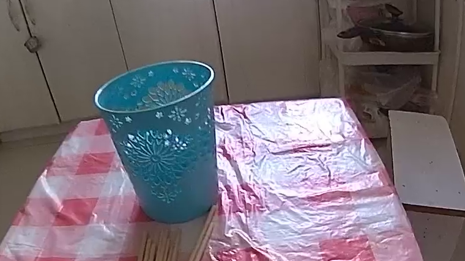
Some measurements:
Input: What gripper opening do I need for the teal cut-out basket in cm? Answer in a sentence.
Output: The teal cut-out basket is approximately 10.7 centimeters in width.
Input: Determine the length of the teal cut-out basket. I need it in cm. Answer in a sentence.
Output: The real-world length of the teal cut-out basket comes to approximately 19.1 centimeters.
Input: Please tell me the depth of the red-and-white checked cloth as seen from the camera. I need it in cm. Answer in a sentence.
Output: The distance from the camera to the red-and-white checked cloth is 40.7 centimeters.
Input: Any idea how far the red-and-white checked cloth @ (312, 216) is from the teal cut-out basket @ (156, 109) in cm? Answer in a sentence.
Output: distance from the red-and-white checked cloth @ (312, 216) to the teal cut-out basket @ (156, 109) is roughly 21.2 centimeters
